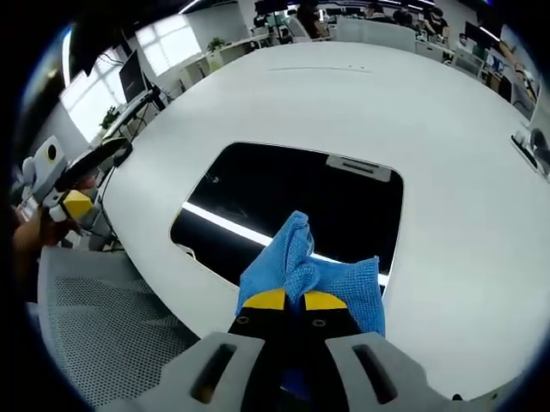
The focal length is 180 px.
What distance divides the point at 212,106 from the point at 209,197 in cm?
31.0

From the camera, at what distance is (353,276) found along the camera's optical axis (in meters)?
0.093

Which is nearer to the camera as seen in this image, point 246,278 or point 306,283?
point 306,283

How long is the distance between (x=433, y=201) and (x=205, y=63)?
4665 mm

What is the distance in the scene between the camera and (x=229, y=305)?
0.134m

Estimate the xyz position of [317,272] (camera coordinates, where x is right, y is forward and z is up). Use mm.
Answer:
(20, 100, -38)

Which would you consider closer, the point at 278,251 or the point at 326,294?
the point at 326,294

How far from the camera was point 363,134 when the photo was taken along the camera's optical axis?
20.3 cm

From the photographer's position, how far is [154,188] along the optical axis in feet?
0.825

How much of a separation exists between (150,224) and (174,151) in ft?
0.537

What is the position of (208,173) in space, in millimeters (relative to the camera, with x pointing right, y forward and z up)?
(-100, 222, 45)

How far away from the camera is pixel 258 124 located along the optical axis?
0.263 m

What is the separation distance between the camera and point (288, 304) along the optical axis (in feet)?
0.292

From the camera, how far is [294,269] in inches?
3.99

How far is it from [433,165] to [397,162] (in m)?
0.053

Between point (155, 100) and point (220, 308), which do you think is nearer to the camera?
point (220, 308)

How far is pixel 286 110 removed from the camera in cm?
27.0
